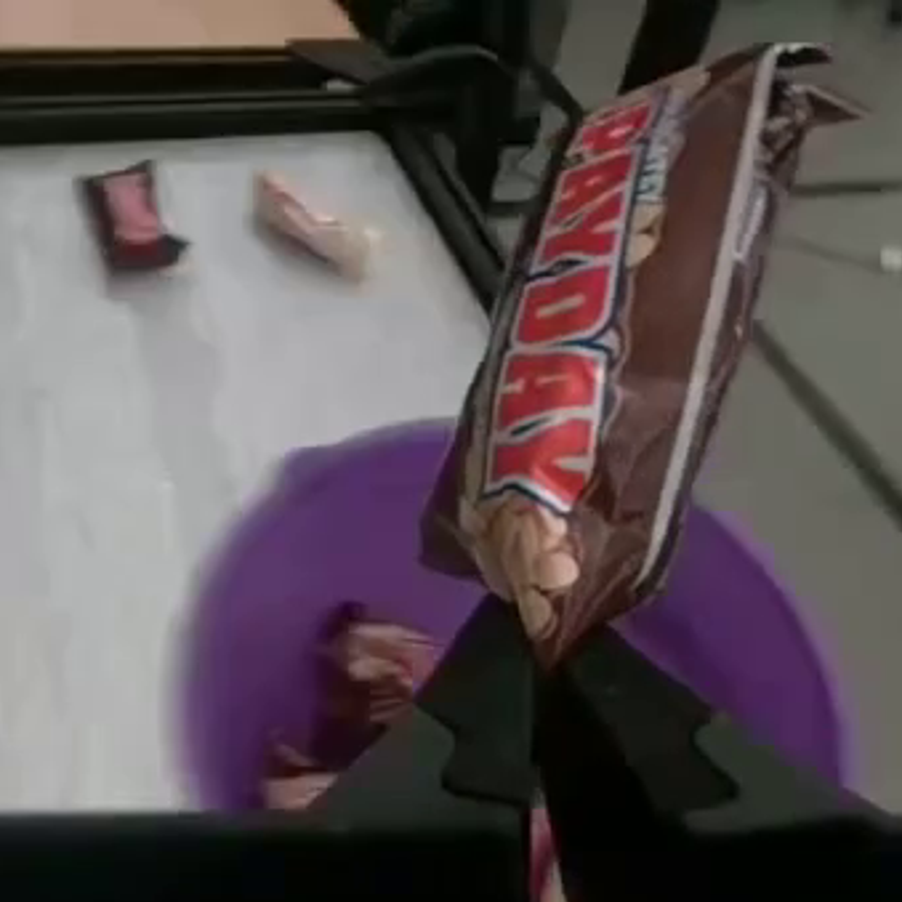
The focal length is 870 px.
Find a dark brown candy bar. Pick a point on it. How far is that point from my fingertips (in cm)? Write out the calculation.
Where the fingertips would meet: at (543, 631), depth ≈ 10.9 cm
Dark brown candy bar: at (602, 317), depth ≈ 9.9 cm
Ahead = object depth - fingertip depth = 9.9 - 10.9 = -1.0 cm
Right of the fingertips ≈ 0.6 cm
Down from the fingertips ≈ -3.7 cm
Distance = √(ahead² + right² + down²) = √((-1.0)² + 0.6² + (-3.7)²) = 3.9 cm
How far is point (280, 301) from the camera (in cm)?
42.1
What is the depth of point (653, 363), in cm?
9.6
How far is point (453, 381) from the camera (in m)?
0.41
